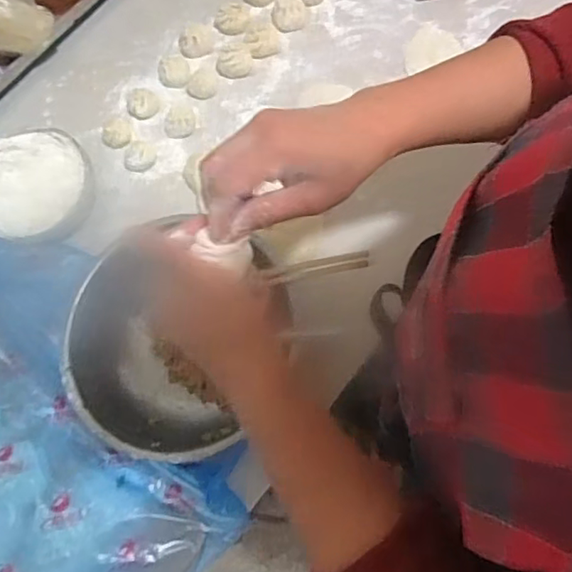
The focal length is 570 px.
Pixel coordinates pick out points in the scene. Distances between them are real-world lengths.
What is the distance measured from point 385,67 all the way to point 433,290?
527mm

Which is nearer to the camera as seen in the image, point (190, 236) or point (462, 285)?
point (462, 285)

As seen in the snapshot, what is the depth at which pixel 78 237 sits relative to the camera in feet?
2.32

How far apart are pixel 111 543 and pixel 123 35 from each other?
631mm

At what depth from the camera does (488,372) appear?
0.23 meters

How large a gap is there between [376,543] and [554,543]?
143 millimetres

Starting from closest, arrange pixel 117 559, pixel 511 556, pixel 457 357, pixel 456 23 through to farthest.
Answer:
pixel 511 556
pixel 457 357
pixel 117 559
pixel 456 23

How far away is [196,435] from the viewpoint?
0.60 metres

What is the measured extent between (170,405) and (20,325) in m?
0.21

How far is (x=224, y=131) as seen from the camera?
71.1 centimetres

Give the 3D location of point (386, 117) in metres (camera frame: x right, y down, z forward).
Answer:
(0.066, -0.110, 0.348)

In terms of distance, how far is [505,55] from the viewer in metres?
0.36

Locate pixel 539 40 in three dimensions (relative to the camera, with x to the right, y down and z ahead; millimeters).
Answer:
(176, -171, 358)

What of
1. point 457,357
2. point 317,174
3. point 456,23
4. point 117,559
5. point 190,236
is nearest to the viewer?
point 457,357

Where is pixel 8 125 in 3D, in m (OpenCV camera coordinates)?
(-0.353, -0.214, 0.742)

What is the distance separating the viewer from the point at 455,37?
27.69 inches

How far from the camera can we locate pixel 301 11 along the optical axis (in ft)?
2.37

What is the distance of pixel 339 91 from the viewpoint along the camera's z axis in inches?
28.50

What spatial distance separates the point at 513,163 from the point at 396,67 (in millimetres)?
509

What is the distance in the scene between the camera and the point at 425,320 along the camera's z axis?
11.03 inches

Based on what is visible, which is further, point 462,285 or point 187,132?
point 187,132

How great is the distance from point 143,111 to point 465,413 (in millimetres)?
608
